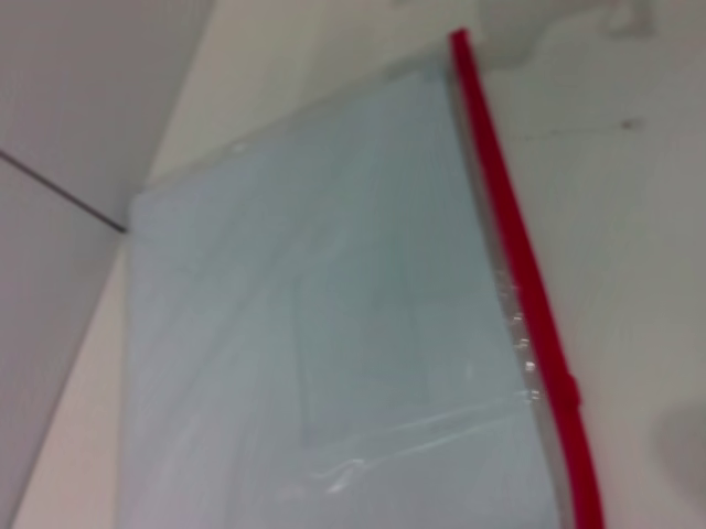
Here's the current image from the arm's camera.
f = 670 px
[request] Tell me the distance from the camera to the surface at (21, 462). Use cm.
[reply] about 37.5 cm
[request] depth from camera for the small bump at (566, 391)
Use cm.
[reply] about 25.5 cm
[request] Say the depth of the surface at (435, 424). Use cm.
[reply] about 27.4 cm
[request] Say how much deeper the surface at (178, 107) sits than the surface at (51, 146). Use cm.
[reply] about 8.0 cm
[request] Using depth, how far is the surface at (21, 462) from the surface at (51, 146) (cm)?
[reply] about 17.8 cm
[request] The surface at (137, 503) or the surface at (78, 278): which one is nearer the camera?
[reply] the surface at (137, 503)
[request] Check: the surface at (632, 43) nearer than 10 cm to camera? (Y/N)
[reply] N
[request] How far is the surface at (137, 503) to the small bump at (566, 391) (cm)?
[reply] about 21.3 cm
